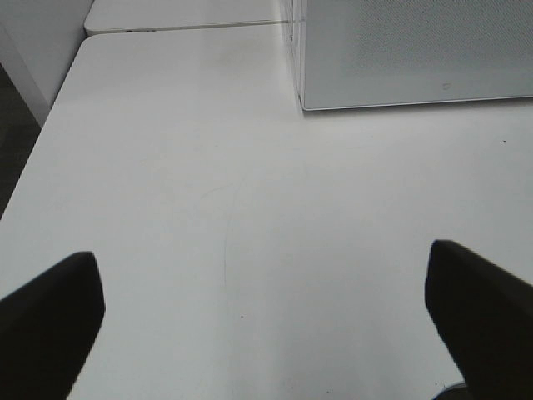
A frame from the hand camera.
Q: left or right for the microwave near (x=363, y=53)
A: Right
Q: Looking through the wrist camera, do I go up or down to face the microwave near (x=363, y=53) head-on?
A: Up
